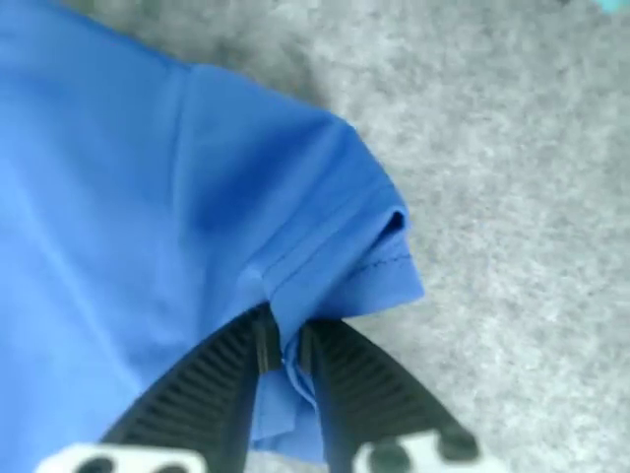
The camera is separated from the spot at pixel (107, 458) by 0.072 m.
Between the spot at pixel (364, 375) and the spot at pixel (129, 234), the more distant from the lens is the spot at pixel (129, 234).
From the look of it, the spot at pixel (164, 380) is 0.097 m from the camera.
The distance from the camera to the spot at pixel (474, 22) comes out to 0.108 m.
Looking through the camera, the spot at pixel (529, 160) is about 0.125 m away.
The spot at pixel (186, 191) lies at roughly 0.130 m from the camera.
